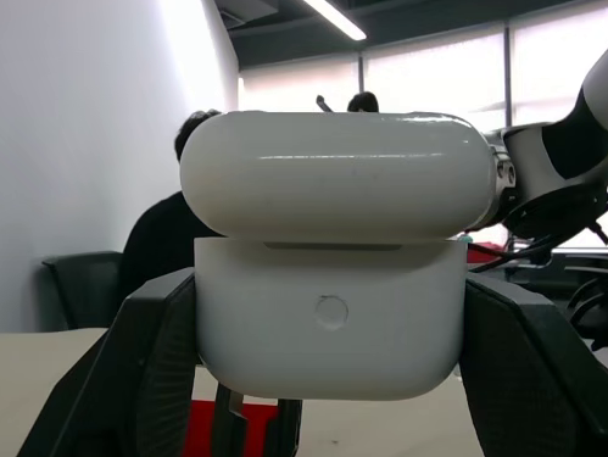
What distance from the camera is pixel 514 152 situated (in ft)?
1.157

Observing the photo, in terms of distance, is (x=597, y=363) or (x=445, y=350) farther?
(x=445, y=350)

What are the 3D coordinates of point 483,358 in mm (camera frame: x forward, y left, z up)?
(83, -31, -23)

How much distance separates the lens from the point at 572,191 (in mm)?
331

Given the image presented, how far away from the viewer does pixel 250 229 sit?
8.0 centimetres

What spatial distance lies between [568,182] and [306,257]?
306 millimetres

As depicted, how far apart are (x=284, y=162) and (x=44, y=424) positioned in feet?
0.162

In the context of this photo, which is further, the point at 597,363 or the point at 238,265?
the point at 238,265

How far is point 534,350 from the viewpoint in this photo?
67 millimetres

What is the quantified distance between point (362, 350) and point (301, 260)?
19 mm

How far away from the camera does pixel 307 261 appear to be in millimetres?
85

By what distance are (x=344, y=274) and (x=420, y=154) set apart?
2.5 centimetres

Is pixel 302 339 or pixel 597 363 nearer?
pixel 597 363

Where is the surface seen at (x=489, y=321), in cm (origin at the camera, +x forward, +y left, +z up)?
(8.1, -3.2, -1.6)

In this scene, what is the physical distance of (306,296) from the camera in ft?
0.279

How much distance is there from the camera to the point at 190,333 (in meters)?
0.086

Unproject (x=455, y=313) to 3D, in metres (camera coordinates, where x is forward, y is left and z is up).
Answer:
(0.086, -0.027, -0.015)

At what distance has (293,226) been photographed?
0.078 metres

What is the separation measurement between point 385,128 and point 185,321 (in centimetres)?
4.7

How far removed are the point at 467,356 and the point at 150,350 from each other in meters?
0.057

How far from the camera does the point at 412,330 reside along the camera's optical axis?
8.3cm
